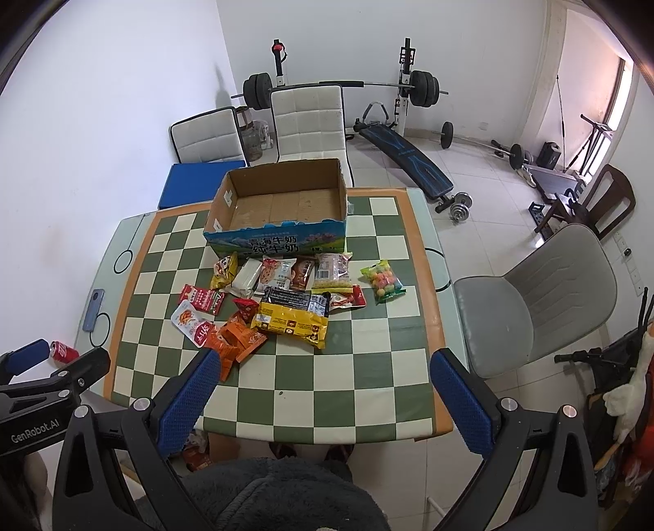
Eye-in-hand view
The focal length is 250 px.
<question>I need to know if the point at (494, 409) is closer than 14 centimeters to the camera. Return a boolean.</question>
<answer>True</answer>
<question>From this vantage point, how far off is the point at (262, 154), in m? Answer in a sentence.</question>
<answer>From the viewpoint of this photo, the point at (262, 154) is 2.149 meters away.</answer>
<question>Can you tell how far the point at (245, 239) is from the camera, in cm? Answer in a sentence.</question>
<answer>The camera sees the point at (245, 239) at a depth of 55.3 centimeters.</answer>
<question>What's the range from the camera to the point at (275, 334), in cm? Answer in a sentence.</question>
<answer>The point at (275, 334) has a depth from the camera of 52.0 centimeters.</answer>
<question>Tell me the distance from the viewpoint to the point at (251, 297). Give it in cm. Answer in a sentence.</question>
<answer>The camera sees the point at (251, 297) at a depth of 57.0 centimeters.</answer>
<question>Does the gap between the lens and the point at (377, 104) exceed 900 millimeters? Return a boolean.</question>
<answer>True</answer>
